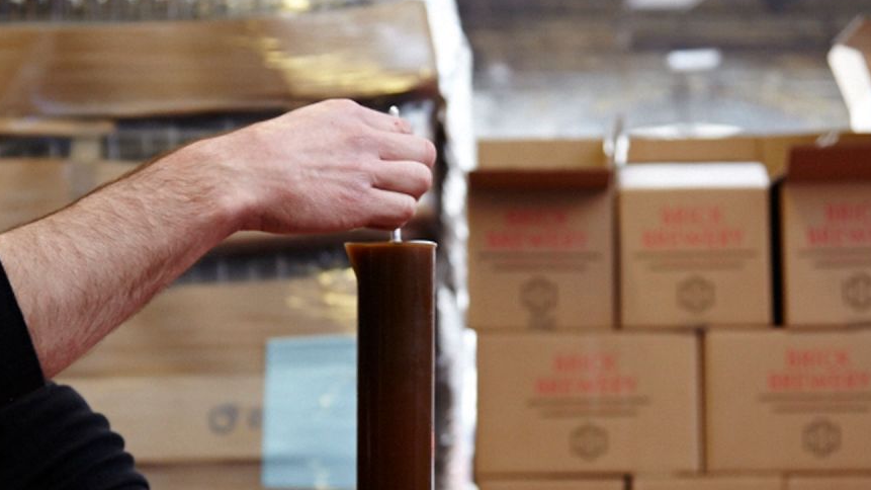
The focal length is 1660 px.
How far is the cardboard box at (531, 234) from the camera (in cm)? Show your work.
Opposite edges: (541, 138), (541, 329)
True span ≈ 35.6 cm
Apparent span = 329 - 138 = 191 px
Depth = focal length × true span / apparent span = 1660 × 35.6 / 191 = 309.4 cm
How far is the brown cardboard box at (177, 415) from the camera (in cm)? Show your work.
Opposite edges: (70, 385), (262, 379)
True span ≈ 30.4 cm
Apparent span = √((262 - 70)² + (385 - 379)²) = 192 px
Depth = focal length × true span / apparent span = 1660 × 30.4 / 192 = 262.8 cm
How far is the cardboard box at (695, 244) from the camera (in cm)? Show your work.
Opposite edges: (695, 162), (695, 328)
True span ≈ 30.6 cm
Apparent span = 328 - 162 = 166 px
Depth = focal length × true span / apparent span = 1660 × 30.6 / 166 = 306.0 cm
